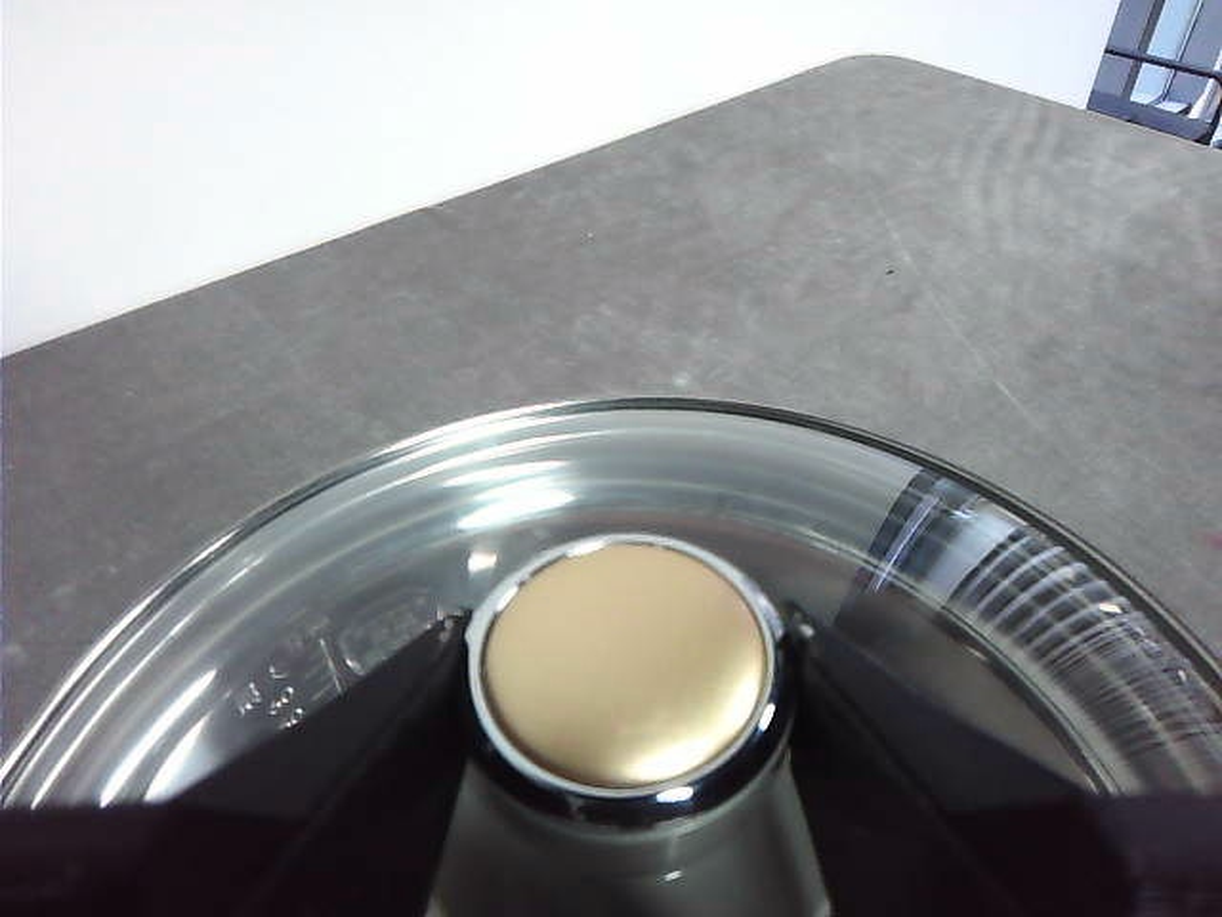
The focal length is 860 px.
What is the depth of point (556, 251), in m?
0.608
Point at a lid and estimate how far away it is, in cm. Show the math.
Position in the image: (944, 577)
Opposite edges: (136, 605), (1144, 592)
Size in pixels = sqrt((1144 - 136)^2 + (605 - 592)^2) = 1008 px
Actual size ≈ 18.9 cm
Depth = focal length * actual size / size in pixels = 860 * 18.9 / 1008 = 16.1 cm
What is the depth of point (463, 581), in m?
0.184
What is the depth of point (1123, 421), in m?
0.458
